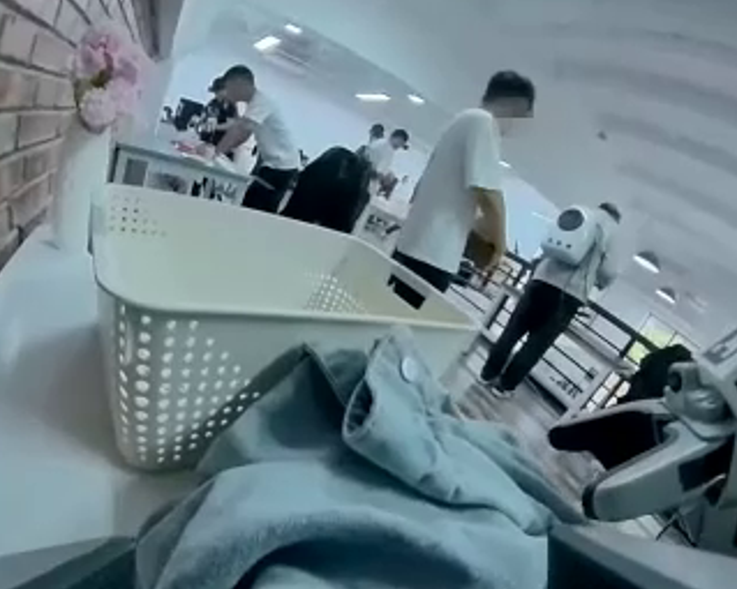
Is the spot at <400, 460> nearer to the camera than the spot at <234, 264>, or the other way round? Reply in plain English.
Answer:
Of the spot at <234, 264> and the spot at <400, 460>, the lower depth value goes to the spot at <400, 460>.
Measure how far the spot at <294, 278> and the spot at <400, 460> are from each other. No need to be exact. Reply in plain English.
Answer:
From the spot at <294, 278> to the spot at <400, 460> it is 38 centimetres.
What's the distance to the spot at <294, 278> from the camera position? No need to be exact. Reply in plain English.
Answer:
In this image, the depth of the spot at <294, 278> is roughly 48 centimetres.
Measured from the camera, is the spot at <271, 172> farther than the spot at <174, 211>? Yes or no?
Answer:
yes
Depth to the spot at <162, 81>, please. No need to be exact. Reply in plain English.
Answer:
The photo places the spot at <162, 81> at a depth of 239 centimetres.
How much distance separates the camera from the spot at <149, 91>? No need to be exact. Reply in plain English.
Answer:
The spot at <149, 91> is at a depth of 233 centimetres.
